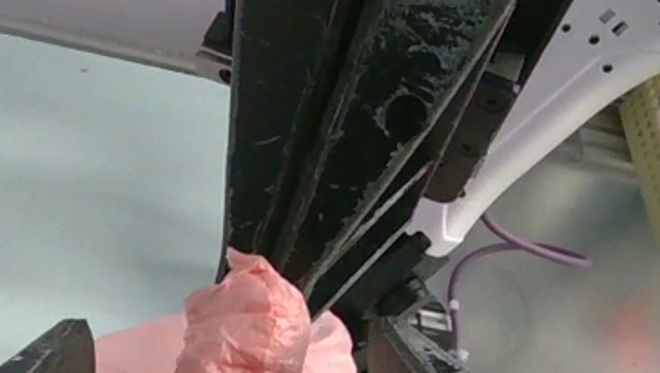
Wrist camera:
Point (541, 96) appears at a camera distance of 49.3 centimeters.
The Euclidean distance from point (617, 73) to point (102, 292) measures 38.6 centimeters.
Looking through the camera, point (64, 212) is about 61.5 centimeters away.
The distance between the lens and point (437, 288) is 68.9 centimeters.
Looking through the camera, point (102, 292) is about 58.5 centimeters away.
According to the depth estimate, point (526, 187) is 80.2 centimeters from the camera.
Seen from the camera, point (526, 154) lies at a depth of 50.4 centimeters.
